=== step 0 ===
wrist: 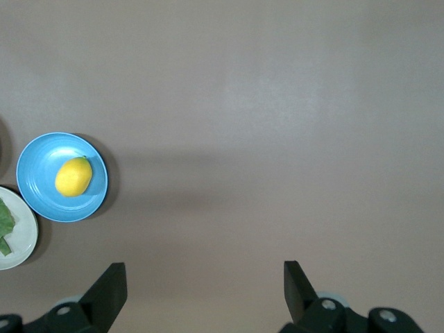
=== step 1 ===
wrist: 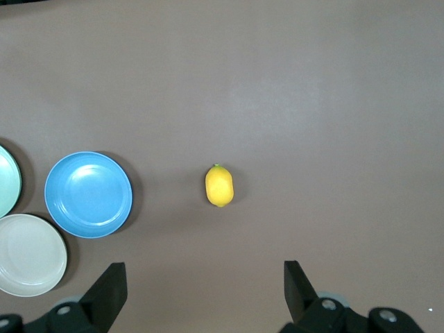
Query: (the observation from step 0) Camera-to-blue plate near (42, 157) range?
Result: Its depth is about 595 millimetres.
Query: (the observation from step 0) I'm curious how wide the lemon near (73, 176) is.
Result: It's about 84 millimetres across.
